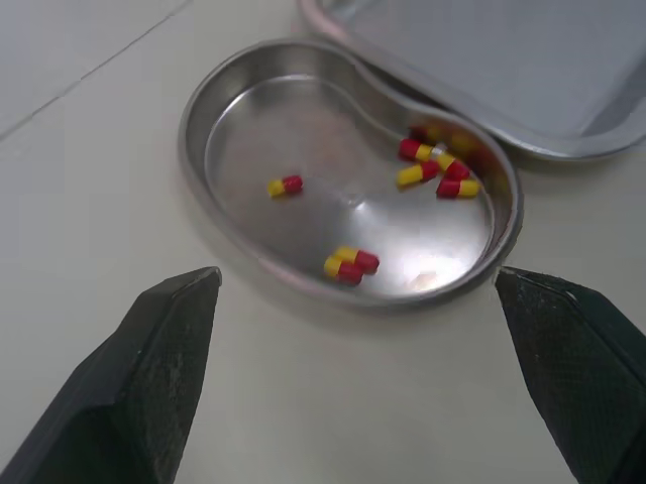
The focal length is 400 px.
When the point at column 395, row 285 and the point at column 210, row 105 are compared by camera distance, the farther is the point at column 210, row 105.
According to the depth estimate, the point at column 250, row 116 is 22.1 centimeters from the camera.
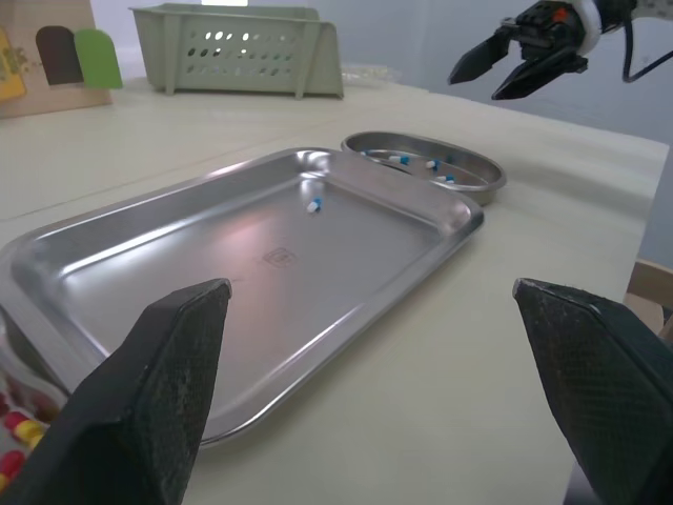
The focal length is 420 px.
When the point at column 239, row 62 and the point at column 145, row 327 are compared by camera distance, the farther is the point at column 239, row 62.
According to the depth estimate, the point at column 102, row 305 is 23.7 centimeters from the camera.
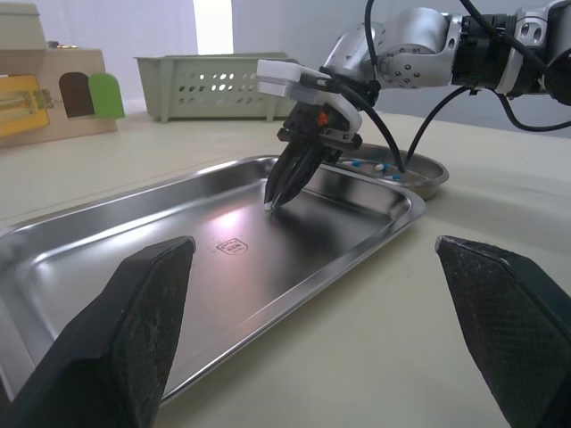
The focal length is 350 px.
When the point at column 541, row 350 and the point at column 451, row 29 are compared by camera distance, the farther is the point at column 451, row 29.
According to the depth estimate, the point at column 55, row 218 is 25.7 centimeters from the camera.
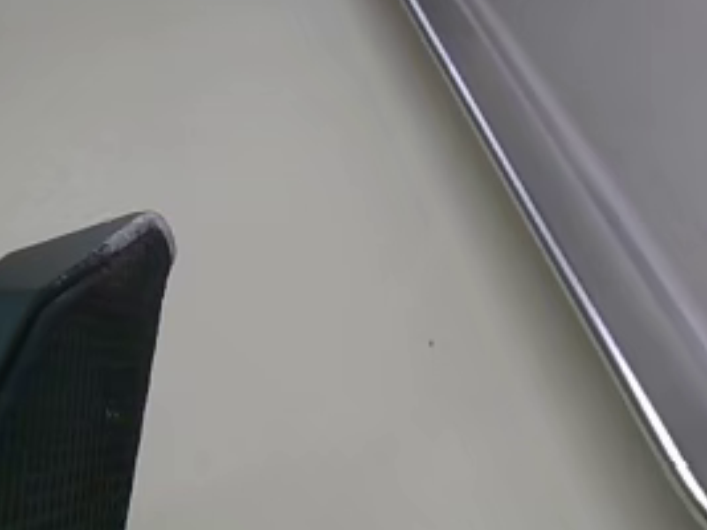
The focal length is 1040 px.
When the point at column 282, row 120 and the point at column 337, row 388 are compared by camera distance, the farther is the point at column 282, row 120.
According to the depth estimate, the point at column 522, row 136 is 18.1 centimeters from the camera.
